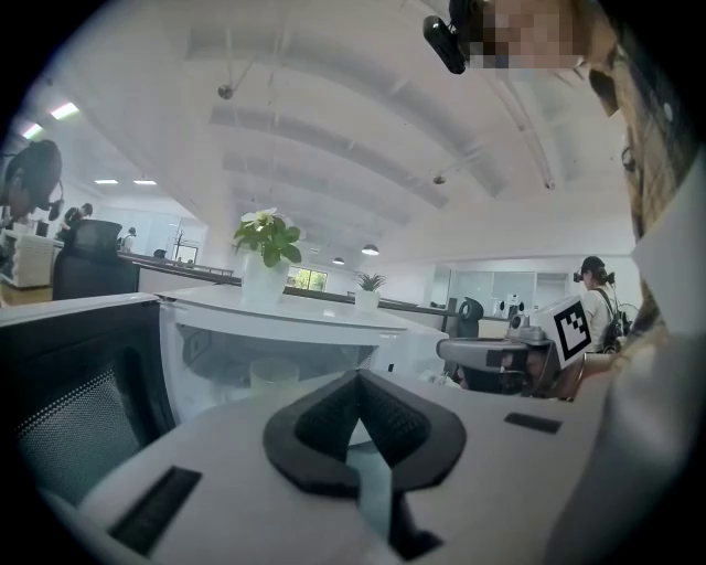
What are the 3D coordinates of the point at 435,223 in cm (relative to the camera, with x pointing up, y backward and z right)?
(160.3, -400.5, 211.5)

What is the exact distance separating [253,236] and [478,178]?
384.3cm

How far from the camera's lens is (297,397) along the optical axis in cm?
6.8

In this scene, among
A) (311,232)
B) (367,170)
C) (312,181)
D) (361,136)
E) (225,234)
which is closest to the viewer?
(361,136)

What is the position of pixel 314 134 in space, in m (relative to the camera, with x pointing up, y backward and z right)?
(2.665, -2.323, -0.706)

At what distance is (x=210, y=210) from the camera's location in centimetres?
320.0

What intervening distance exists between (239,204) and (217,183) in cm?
109.6

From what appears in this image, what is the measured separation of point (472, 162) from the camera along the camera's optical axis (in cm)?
214.9

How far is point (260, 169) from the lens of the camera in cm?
304.5

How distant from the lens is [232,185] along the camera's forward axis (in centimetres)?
343.1

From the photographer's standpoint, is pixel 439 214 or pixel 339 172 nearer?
pixel 339 172

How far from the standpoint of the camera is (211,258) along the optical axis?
3776 mm

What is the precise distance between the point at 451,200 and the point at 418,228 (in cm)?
127.1

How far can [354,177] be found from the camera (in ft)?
10.810

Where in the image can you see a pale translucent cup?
[274,373]

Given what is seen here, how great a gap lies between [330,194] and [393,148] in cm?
193.3

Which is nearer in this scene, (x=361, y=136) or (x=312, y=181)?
(x=361, y=136)

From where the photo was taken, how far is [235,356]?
0.367m
